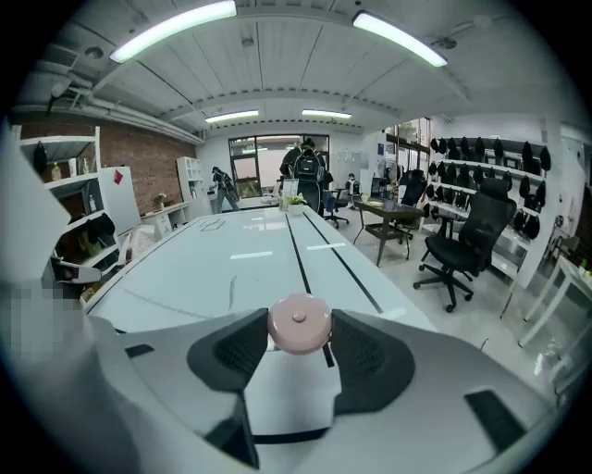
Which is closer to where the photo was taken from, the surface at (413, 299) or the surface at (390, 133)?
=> The surface at (413, 299)
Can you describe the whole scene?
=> This is a fisheye view of a bright indoor workspace with a white ceiling, strip lights and a brick wall on the left. A long white table with dark lines stretches away from the gripper, and a few people are near the windows at the far end. On the right are black office chairs, a desk and shelves holding rows of dark items.
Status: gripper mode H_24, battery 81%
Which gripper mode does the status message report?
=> The gripper mode is H_24.
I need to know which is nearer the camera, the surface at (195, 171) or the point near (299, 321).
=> The point near (299, 321)
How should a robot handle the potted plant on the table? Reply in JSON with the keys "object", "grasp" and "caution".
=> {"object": "potted plant", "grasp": "hold the pot gently from the sides", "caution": "keep it upright and avoid crushing the leaves"}
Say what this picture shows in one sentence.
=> A gripper holds a round pink object over a long white table in a workshop-like office, with people, shelves and chairs in the background.
